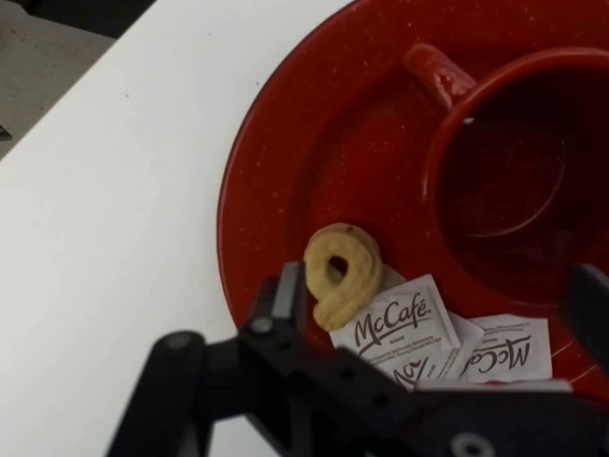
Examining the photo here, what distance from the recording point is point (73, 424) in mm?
307

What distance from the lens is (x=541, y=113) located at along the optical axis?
209 millimetres

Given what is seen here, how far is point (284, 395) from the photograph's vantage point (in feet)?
0.37

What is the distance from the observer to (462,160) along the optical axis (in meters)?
0.22

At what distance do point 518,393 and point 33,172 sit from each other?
264 millimetres

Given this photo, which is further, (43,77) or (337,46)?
(43,77)

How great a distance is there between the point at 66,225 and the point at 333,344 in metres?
0.16

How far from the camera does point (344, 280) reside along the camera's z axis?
23.9cm

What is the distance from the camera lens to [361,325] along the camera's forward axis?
0.25 metres

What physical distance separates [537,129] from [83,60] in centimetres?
130.7

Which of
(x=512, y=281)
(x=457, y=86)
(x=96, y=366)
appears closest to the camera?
(x=457, y=86)

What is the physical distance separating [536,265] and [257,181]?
13.7 centimetres

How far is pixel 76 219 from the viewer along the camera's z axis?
27.0 cm

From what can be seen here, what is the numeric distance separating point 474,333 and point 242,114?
16.8cm

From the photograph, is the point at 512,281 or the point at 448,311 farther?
the point at 448,311

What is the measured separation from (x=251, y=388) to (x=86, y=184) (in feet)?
0.63

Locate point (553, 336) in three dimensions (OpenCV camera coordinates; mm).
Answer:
(130, 56, 233)

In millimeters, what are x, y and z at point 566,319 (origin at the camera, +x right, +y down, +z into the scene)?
(88, 31, 150)

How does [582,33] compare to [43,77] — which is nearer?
[582,33]

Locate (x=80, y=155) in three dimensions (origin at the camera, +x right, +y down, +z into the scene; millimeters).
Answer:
(-119, -39, 260)

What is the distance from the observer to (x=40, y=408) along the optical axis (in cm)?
30.5

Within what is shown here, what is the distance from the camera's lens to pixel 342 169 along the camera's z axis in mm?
239

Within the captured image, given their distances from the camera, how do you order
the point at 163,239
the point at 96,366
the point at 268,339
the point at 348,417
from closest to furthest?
the point at 348,417 < the point at 268,339 < the point at 163,239 < the point at 96,366
